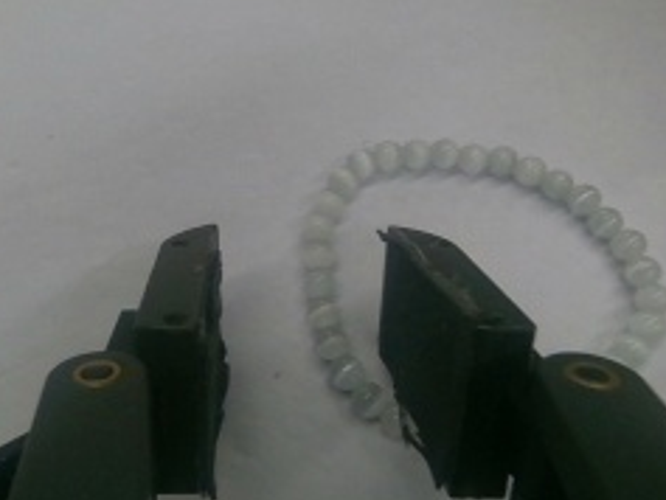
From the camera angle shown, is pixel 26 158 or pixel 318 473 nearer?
pixel 318 473

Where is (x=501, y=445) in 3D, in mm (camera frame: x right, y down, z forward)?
(19, 23, 73)

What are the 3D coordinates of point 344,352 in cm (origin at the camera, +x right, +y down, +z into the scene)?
(0.2, 1.8, 10.9)

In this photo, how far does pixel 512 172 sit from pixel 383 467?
0.066 meters

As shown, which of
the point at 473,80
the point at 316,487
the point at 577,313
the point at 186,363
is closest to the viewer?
the point at 186,363

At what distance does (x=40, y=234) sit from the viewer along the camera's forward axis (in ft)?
0.369

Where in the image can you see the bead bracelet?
(484, 259)

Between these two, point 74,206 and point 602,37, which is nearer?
point 74,206

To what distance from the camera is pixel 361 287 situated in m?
0.116

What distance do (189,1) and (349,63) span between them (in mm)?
43

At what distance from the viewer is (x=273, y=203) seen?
0.122 m

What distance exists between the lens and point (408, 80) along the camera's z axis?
0.142 metres

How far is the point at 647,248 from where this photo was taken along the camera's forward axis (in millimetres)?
128

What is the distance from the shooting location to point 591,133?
140 millimetres

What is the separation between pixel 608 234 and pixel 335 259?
5.4 cm

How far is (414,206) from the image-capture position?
0.127 meters

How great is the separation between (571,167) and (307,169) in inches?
2.16

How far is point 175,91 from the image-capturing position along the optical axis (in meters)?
0.133
